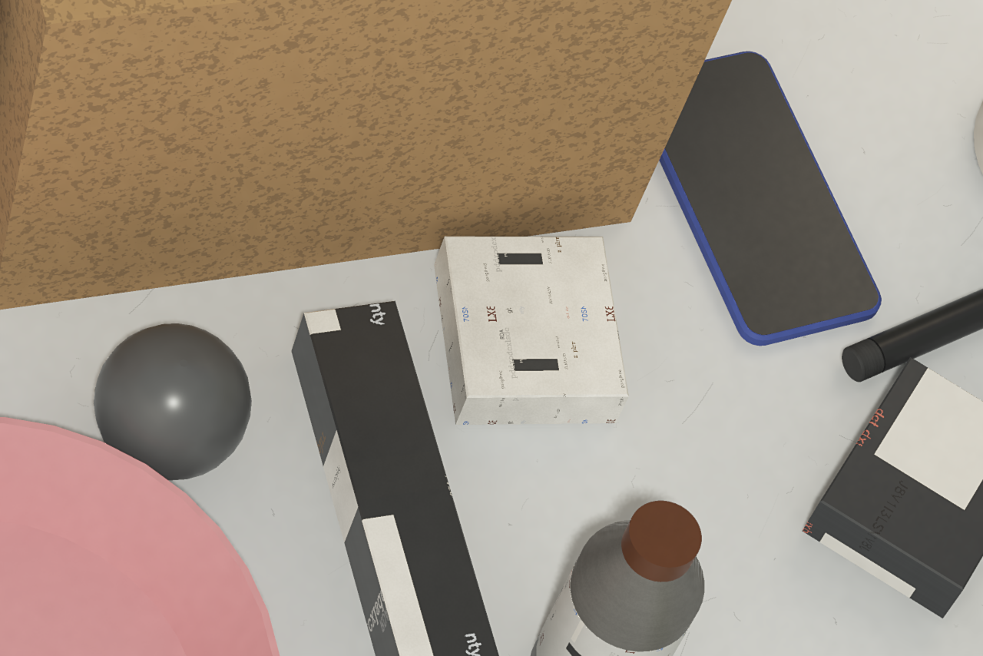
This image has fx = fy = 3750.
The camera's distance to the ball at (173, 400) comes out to 156 centimeters.
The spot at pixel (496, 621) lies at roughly 161 centimeters from the camera.
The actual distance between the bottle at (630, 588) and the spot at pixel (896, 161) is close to 36 centimeters.
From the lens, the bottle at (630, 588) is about 151 centimeters away.
